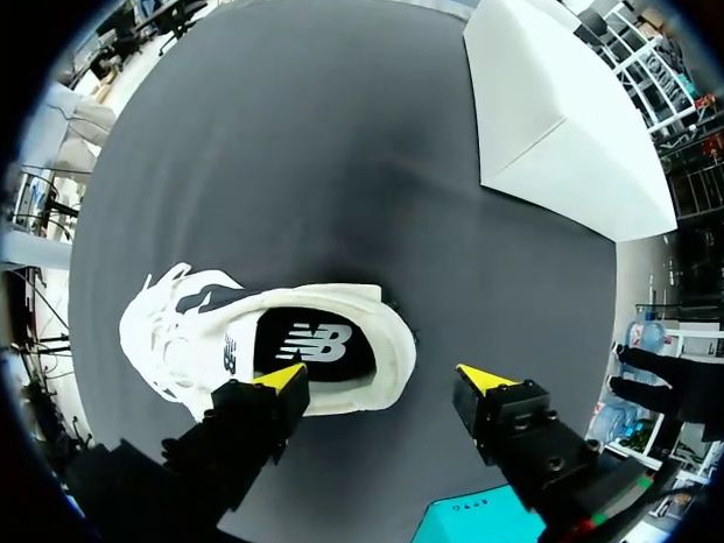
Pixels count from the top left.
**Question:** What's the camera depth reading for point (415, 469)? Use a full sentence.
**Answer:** From the lens, point (415, 469) is about 203 mm away.

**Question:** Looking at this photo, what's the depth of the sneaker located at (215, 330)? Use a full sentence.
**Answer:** The depth of the sneaker located at (215, 330) is 122 mm.

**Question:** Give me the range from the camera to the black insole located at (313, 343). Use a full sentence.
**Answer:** The z-distance from the camera to the black insole located at (313, 343) is 175 mm.

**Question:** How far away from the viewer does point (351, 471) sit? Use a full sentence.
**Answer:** In camera coordinates, point (351, 471) has a depth of 200 mm.

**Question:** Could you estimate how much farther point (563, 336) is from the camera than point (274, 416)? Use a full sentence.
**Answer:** Along the optical axis, point (563, 336) is offset behind point (274, 416) by 152 mm.

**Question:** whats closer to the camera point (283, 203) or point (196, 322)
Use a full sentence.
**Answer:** Point (283, 203) and point (196, 322) differ in depth, and the closer of them is point (196, 322).

